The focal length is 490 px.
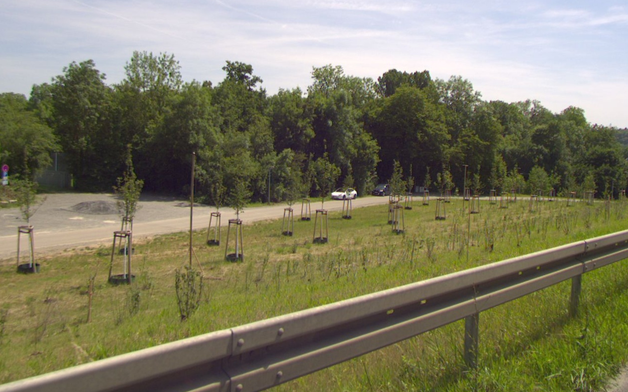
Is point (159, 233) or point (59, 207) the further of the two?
point (59, 207)

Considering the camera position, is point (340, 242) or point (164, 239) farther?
point (164, 239)

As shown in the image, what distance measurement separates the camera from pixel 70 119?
5931 cm

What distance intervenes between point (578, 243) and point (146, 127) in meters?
57.5

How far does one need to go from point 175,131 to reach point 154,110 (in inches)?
637

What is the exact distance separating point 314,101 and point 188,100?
55.1ft

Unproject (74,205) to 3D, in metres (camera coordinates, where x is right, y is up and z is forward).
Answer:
(-20.88, -0.82, 42.03)

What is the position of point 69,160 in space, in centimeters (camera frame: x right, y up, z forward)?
(-3022, 417, 5938)

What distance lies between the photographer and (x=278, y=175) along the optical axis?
56.9m

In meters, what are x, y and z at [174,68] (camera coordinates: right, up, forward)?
(-18.61, 16.42, 64.16)

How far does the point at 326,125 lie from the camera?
64550mm

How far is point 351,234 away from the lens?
3073 cm

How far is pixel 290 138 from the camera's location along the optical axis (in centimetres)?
6019

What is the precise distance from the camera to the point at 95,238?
28391mm

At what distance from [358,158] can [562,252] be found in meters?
60.2

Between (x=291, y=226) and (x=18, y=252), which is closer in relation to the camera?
(x=18, y=252)

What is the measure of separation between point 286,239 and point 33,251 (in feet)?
43.9

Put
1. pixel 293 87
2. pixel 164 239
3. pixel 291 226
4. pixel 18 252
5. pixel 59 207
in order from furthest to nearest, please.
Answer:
pixel 293 87, pixel 59 207, pixel 291 226, pixel 164 239, pixel 18 252

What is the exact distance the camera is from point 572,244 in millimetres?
10068

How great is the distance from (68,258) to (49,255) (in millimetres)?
1626

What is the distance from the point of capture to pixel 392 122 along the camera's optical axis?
78172mm

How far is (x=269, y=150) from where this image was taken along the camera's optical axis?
5691 centimetres

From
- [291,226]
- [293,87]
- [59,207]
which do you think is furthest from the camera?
[293,87]
